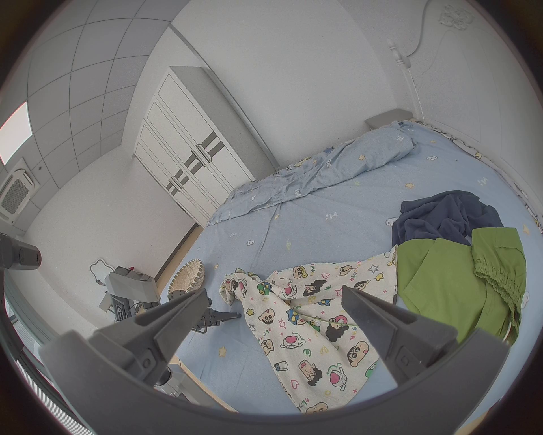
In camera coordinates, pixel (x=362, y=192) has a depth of 21.0 in.
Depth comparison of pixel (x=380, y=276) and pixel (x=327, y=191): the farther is pixel (x=327, y=191).
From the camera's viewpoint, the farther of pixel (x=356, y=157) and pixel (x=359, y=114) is pixel (x=359, y=114).
